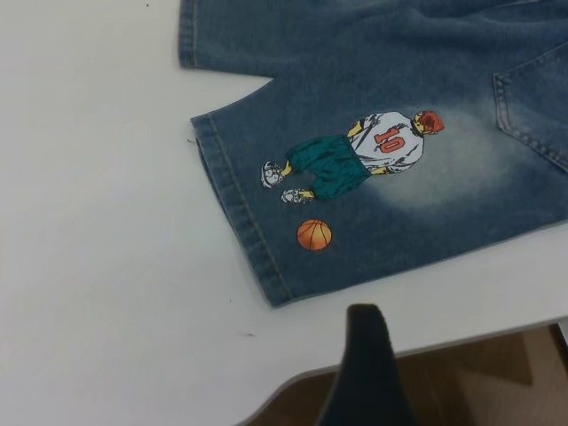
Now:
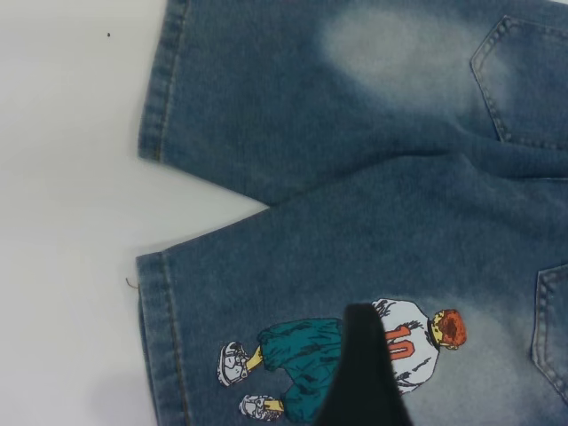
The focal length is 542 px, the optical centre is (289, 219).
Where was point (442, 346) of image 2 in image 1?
[425, 134]
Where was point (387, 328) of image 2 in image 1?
[380, 132]
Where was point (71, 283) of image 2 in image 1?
[152, 146]
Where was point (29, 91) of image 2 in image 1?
[101, 46]
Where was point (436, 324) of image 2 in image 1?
[417, 121]
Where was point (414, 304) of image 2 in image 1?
[397, 113]
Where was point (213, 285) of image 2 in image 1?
[247, 131]
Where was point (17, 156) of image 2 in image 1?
[101, 83]
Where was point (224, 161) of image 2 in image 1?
[239, 58]
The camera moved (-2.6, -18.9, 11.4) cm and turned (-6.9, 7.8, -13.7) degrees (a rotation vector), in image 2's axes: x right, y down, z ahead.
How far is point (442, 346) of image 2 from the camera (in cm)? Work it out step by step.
In image 1: (425, 134)
Lens distortion: small
Corrected for the turn = (425, 134) rotated by (6.9, -7.8, 13.7) degrees = (375, 95)
Parallax in y = 95 - 346 = -251 px
Pixels from centre = 95 - 219 = -124 px
Depth = (focal length × move down - pixels from centre × move ahead) / parallax = (542 × (-18.9) - (-124) × 11.4) / (-251) = (-10243.8 - (-1413.6)) / (-251) = -8830.2 / (-251) = 35.2 cm
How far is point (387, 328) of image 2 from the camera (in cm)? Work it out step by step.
In image 1: (380, 132)
Lens distortion: small
Corrected for the turn = (380, 132) rotated by (6.9, -7.8, 13.7) degrees = (333, 82)
Parallax in y = 82 - 328 = -246 px
Pixels from centre = 82 - 219 = -137 px
Depth = (focal length × move down - pixels from centre × move ahead) / parallax = (542 × (-18.9) - (-137) × 11.4) / (-246) = (-10243.8 - (-1561.8)) / (-246) = -8682 / (-246) = 35.3 cm
